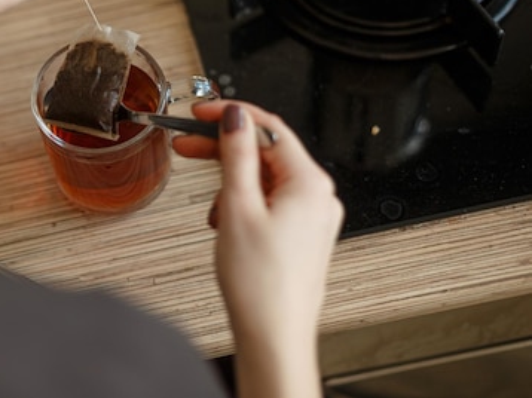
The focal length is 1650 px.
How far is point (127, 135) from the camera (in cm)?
93.0
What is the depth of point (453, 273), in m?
0.90
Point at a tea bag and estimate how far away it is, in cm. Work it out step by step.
Location: (92, 82)
Endpoints: (72, 129), (115, 28)
Span in the image = √((115 − 72)² + (129 − 28)²) = 110 px
Real span ≈ 6.1 cm
Distance = focal length × real span / span in the image = 1650 × 6.1 / 110 = 91.5 cm
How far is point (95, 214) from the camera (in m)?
0.95
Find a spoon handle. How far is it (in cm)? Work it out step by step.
Location: (198, 126)
Endpoints: (133, 116), (275, 140)
Span in the image = √((275 − 133)² + (140 − 116)²) = 144 px
Real span ≈ 7.4 cm
Distance = focal length × real span / span in the image = 1650 × 7.4 / 144 = 84.8 cm
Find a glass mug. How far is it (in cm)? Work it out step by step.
Location: (107, 158)
Endpoints: (107, 211), (137, 48)
Span in the image = √((137 − 107)² + (211 − 48)²) = 166 px
Real span ≈ 9.4 cm
Distance = focal length × real span / span in the image = 1650 × 9.4 / 166 = 93.4 cm
